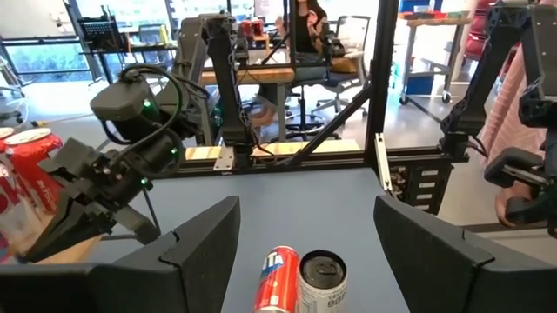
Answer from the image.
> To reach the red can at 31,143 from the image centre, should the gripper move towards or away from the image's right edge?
Away from.
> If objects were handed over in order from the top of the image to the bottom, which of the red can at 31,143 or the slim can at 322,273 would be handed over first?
The red can.
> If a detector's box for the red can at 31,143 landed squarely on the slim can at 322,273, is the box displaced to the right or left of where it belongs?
Right.
